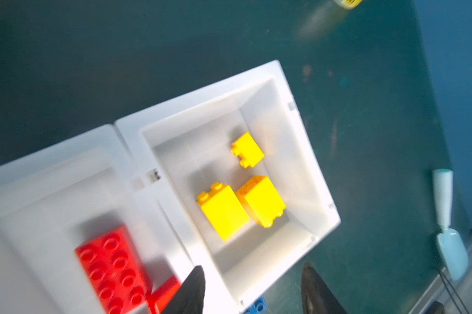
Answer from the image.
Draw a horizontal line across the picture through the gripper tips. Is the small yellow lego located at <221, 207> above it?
yep
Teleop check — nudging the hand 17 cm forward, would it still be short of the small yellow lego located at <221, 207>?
nope
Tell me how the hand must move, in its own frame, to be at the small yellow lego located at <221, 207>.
left: 27 mm / down: 27 mm / forward: 73 mm
